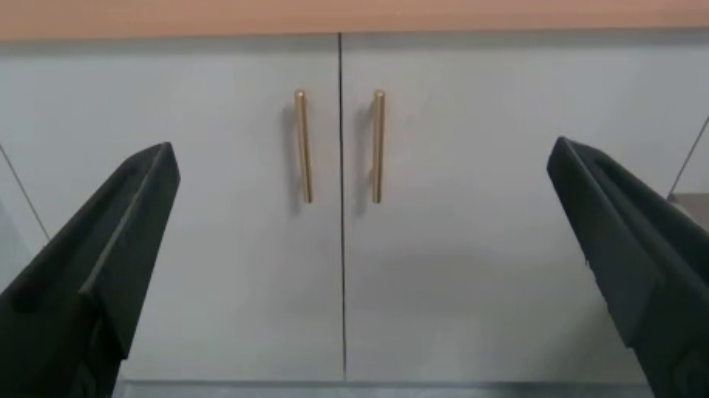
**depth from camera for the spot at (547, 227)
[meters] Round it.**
about 0.65 m

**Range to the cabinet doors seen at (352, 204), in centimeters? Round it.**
about 62 cm

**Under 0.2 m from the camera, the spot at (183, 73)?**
no

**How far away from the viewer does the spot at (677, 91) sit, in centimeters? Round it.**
about 53 cm

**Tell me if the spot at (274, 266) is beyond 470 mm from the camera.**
yes

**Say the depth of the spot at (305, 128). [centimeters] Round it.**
about 51 cm

